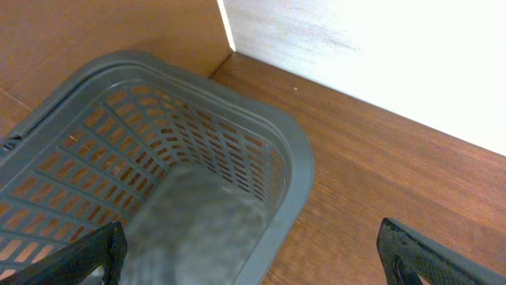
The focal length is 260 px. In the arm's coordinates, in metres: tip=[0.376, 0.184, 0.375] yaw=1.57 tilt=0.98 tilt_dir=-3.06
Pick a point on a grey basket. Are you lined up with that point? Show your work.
Grey basket: at (292, 158)
Where the gripper would land if lowered straight down: (269, 260)
Gap right in the picture ≈ 0.020 m
Gap up in the picture ≈ 0.078 m
Picture right, in the arm's axes = (cos(yaw), sin(yaw)) = (cos(1.57), sin(1.57)) = (0.001, 1.000)
Picture up, in the arm's axes = (-sin(yaw), cos(yaw)) = (-1.000, 0.001)
Move = gap right × picture right + gap up × picture up = 0.020 × (0.001, 1.000) + 0.078 × (-1.000, 0.001) = (-0.078, 0.020) m
Goal = tip + move = (0.376, 0.184) + (-0.078, 0.020) = (0.298, 0.204) m
Length of the move = √((-0.078)² + 0.020²) = 0.081 m
Lined up (within 0.02 m)? 0.081 ≥ 0.02, so no
